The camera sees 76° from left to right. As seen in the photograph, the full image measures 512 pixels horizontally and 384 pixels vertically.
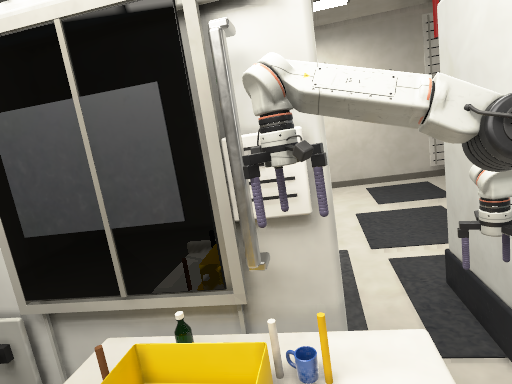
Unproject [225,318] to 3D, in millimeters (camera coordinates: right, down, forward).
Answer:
(-114, 473, 1225)

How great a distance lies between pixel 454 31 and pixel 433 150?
5.310 meters

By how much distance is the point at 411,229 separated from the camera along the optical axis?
13.540 ft

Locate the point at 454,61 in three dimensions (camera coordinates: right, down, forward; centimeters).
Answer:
(132.2, -86.9, 218.0)

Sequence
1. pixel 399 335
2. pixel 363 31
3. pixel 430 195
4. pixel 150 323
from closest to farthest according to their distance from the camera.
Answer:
pixel 399 335, pixel 150 323, pixel 430 195, pixel 363 31

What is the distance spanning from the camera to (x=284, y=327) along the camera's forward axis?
1.190 m

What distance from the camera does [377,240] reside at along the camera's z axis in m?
3.941

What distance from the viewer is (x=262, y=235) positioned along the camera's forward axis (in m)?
1.132

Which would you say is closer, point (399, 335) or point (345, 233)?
point (399, 335)

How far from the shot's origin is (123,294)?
1.190 metres

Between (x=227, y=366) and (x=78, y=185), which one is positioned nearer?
(x=227, y=366)

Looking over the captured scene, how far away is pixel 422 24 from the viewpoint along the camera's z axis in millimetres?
6452

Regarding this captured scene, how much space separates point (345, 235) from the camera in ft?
14.170

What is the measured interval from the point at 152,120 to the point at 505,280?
6.763 feet

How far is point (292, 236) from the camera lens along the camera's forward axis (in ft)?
3.655

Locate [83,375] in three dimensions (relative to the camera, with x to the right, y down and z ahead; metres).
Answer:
(-0.534, 0.568, 1.013)

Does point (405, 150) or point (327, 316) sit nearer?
point (327, 316)

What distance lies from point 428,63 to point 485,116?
285.34 inches

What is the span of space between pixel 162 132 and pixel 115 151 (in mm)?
181

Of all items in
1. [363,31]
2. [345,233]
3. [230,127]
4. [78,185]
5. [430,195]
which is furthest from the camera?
[363,31]

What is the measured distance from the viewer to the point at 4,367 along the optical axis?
55.72 inches

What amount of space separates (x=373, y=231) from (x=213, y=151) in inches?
145.08

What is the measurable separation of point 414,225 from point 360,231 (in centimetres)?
67.9
